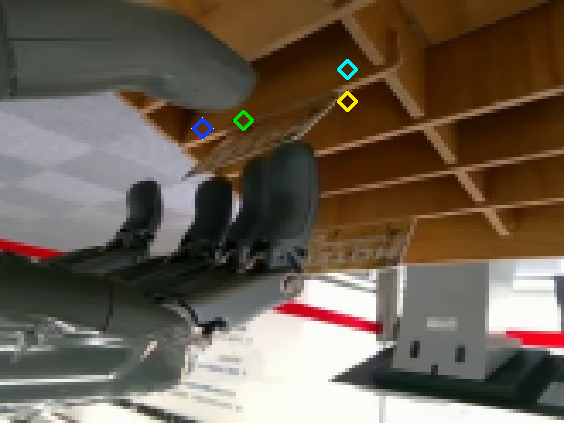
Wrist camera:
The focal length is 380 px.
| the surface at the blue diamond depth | 7 inches. |
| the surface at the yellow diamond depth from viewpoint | 7 inches. |
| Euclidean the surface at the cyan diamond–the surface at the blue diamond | 3 inches. |
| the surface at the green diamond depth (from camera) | 6 inches. |
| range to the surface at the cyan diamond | 6 inches. |
